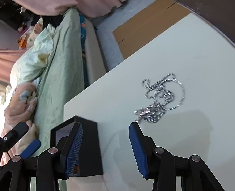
Operator: Say the depth of the spot at [60, 107]. Measure in inches. A rough figure will do. Leave out the unit.
Robot: 16
Operator: Please tell me whether the spot at [195, 99] or the box at [90, 150] is farther from the camera.
Robot: box at [90, 150]
Operator: Estimate, in the real 3D scene, the distance from the spot at [60, 107] to the box at [90, 150]. Measure in inches. A rough figure will do. Leave out the unit.
Robot: 10
